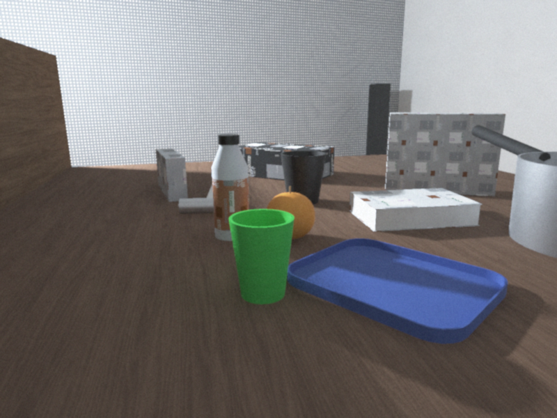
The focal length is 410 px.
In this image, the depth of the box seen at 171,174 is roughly 80.9 centimeters.
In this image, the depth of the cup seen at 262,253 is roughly 39.2 centimeters.
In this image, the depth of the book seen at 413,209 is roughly 63.6 centimeters.
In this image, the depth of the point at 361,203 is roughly 68.8 centimeters.
